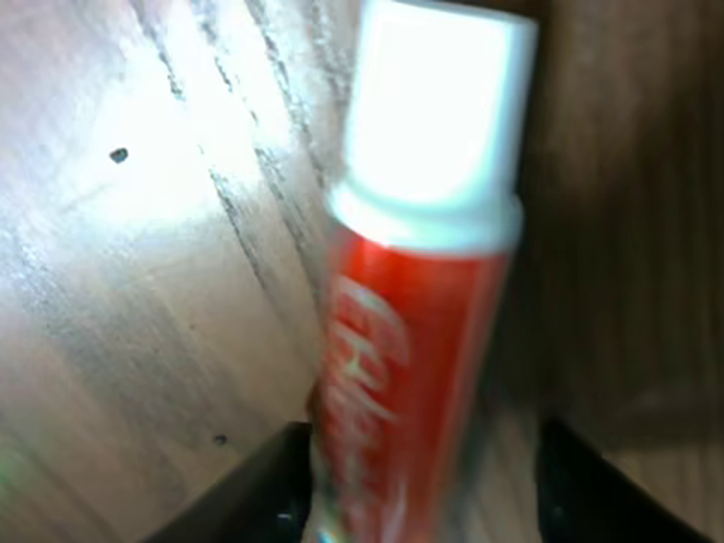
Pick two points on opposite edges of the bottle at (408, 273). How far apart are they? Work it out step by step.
Physical size ≈ 2.3 cm
Edges: (329, 267), (502, 280)
Size in the image = √((502 − 329)² + (280 − 267)²) = 173 px
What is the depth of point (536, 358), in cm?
8.4
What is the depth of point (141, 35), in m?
0.06
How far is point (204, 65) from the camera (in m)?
0.06
